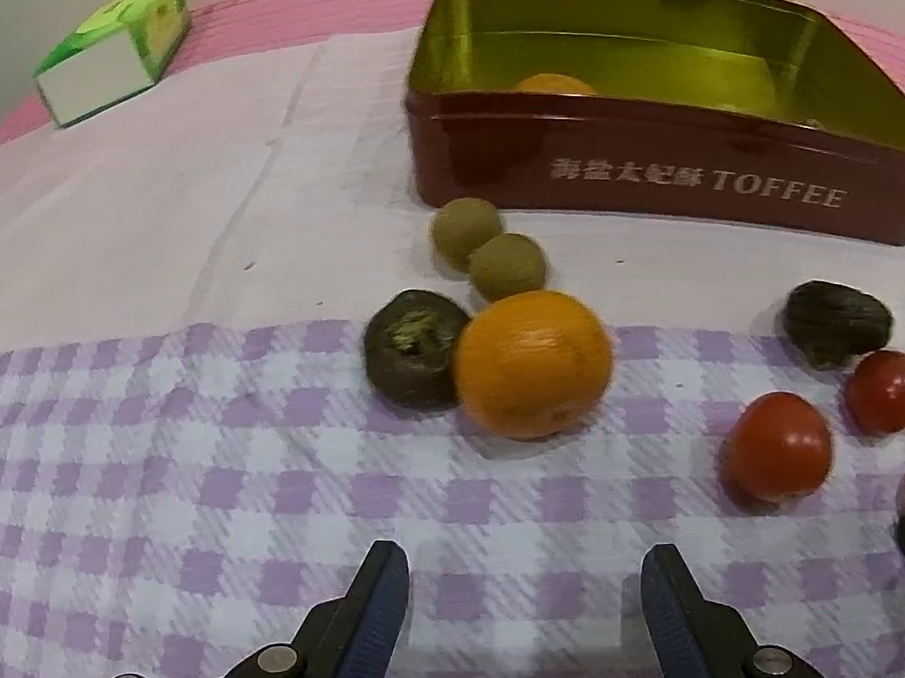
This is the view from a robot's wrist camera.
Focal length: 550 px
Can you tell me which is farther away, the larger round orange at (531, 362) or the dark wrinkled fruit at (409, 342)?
The dark wrinkled fruit is farther.
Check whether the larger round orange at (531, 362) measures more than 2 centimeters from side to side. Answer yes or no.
yes
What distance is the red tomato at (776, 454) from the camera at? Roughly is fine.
About 13 centimeters from the camera.
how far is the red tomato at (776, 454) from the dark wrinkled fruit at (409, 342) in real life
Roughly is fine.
Estimated: 10 centimeters.
